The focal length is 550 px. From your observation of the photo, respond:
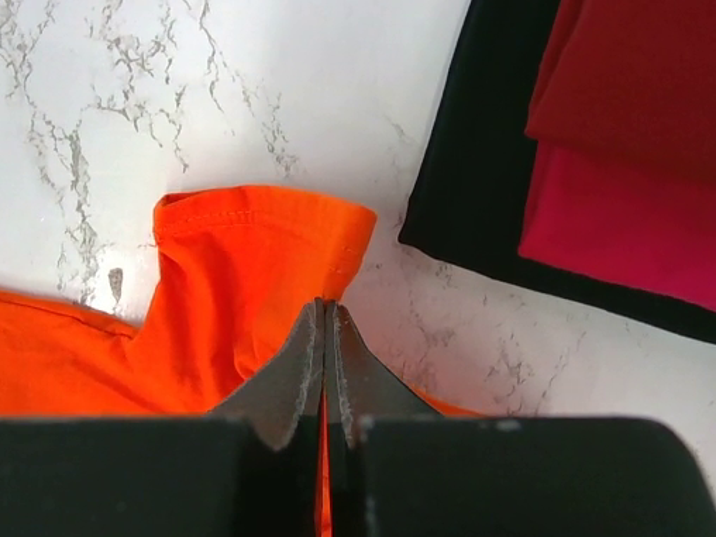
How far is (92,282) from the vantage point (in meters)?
0.252

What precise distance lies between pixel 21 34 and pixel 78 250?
4.18 inches

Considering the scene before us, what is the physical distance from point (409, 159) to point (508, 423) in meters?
0.234

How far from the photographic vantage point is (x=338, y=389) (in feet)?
0.300

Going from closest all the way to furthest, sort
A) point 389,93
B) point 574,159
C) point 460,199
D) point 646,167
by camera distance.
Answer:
point 646,167, point 574,159, point 460,199, point 389,93

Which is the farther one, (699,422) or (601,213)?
(699,422)

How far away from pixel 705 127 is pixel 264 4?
0.628 ft

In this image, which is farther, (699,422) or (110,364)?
(699,422)

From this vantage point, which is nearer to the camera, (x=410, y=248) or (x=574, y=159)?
(x=574, y=159)

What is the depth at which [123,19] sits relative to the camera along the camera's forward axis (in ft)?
0.821

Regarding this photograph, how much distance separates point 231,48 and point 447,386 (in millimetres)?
189

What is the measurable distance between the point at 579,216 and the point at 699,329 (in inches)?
3.15

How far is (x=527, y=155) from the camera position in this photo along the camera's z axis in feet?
0.774

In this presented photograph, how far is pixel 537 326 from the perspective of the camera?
26.5 cm

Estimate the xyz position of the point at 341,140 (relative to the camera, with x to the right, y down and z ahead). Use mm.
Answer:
(-8, -61, 258)

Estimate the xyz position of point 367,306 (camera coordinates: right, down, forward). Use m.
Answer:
(0.004, 0.018, 0.260)

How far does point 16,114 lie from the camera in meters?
0.248

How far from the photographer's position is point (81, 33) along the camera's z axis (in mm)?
249

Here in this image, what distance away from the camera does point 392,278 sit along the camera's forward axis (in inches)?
10.26

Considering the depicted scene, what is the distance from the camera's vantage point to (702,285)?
21.4 cm

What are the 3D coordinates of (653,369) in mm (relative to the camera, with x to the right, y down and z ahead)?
(140, 48, 269)

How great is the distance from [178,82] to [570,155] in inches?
6.96

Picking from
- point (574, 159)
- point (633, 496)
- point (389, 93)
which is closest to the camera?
point (633, 496)
